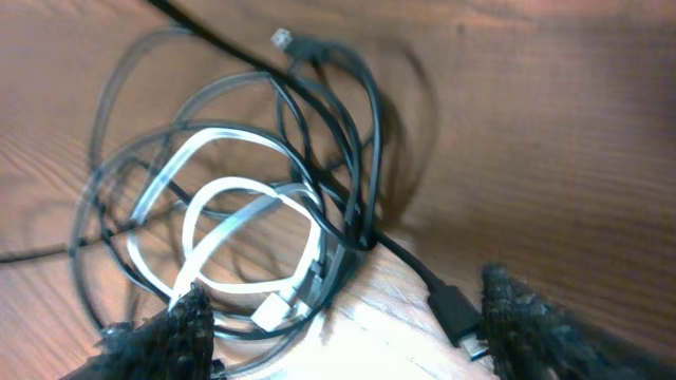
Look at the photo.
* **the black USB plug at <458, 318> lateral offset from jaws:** 4.5 cm to the right.
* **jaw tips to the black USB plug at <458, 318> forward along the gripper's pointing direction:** 2.1 cm.
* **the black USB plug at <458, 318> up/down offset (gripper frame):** 2.3 cm down.
